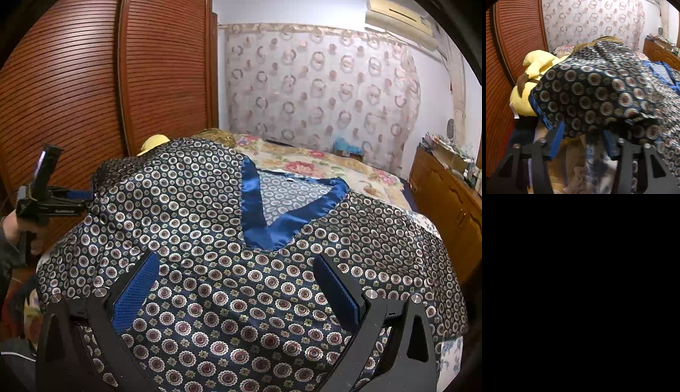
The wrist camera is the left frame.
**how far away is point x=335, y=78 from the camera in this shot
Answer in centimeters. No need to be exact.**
141 cm or so.

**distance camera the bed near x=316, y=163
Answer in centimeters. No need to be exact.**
The depth is 117 cm.

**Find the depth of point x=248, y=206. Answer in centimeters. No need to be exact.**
Estimated at 30 cm.

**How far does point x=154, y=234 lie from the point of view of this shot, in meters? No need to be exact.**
0.24 m.

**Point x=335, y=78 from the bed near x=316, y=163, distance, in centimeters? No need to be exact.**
The distance is about 113 cm.

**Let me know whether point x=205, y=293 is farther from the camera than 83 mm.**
Yes

